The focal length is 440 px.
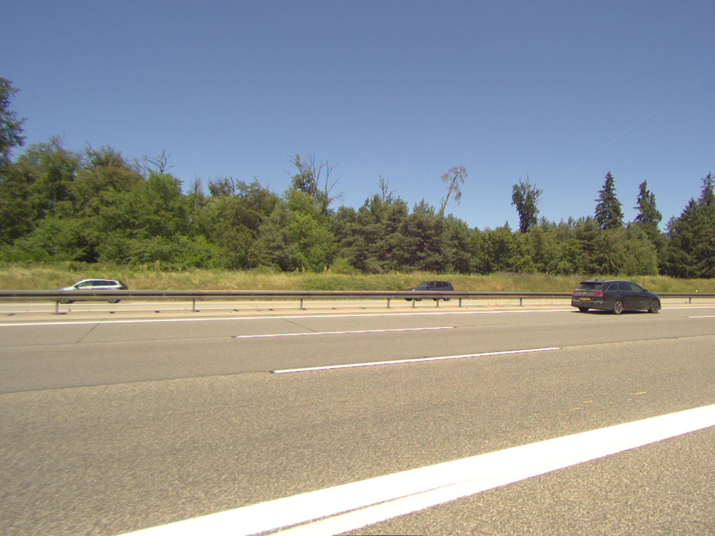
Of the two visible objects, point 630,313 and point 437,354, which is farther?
point 630,313

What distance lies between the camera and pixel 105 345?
27.0 feet

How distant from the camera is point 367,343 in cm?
877

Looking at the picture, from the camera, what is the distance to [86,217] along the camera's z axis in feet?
189

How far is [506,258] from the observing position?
6699 centimetres

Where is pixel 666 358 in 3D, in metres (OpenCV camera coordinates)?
(5.58, 1.57, 7.59)

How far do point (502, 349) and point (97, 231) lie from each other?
5841 centimetres

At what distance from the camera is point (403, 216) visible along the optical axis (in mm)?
63648

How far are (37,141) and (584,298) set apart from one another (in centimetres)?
7839

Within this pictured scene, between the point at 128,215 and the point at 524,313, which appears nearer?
the point at 524,313

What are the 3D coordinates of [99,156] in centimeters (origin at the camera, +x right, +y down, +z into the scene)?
(-3923, -1634, 7024)

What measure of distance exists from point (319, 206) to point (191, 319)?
67.3m

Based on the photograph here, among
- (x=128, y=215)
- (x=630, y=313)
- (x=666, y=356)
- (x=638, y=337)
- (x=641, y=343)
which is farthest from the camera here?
(x=128, y=215)

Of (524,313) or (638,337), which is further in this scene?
(524,313)

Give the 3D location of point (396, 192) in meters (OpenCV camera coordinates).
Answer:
(6.29, -11.58, 69.99)

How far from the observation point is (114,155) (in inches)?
2809

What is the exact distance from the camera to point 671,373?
256 inches

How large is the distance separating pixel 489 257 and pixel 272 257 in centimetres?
3200

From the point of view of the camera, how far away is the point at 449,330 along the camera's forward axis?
10828mm

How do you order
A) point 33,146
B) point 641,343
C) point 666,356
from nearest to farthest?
1. point 666,356
2. point 641,343
3. point 33,146

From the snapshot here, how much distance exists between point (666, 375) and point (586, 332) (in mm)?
4823

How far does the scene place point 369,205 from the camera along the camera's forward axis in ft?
240

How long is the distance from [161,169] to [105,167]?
7990 millimetres
